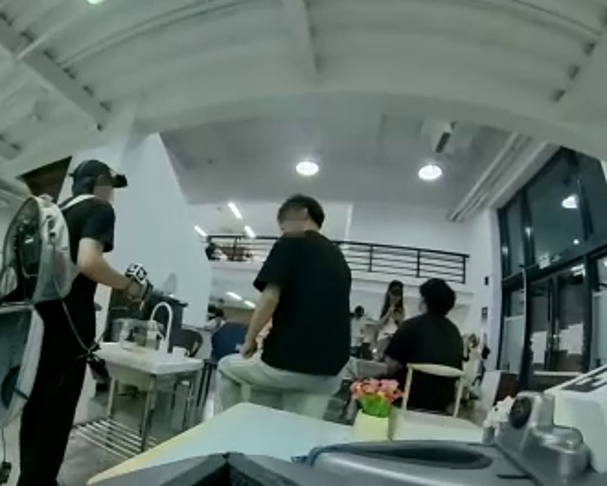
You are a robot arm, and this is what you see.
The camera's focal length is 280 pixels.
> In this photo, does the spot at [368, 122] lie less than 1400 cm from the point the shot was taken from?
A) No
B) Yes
B
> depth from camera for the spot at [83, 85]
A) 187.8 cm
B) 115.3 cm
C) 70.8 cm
A
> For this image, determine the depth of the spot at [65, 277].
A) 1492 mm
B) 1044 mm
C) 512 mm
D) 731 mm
D
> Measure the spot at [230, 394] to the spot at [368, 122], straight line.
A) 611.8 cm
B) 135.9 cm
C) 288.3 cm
A
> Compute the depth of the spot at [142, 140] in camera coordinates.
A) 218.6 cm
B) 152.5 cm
A
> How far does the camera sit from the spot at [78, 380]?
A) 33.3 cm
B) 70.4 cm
B
